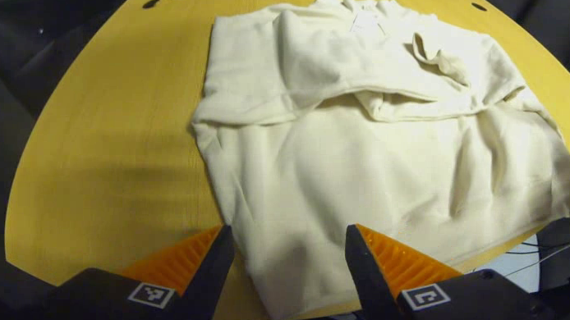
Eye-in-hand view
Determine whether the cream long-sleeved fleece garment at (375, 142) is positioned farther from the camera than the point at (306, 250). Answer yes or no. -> Yes.
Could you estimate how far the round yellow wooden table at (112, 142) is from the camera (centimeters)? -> 24.5 centimeters.
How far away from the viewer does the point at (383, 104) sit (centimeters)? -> 25.9 centimeters.
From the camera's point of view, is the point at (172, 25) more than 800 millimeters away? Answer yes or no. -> No.
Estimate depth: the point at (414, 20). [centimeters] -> 38.7 centimeters.
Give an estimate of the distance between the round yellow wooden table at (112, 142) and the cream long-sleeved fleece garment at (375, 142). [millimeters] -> 279 millimeters.
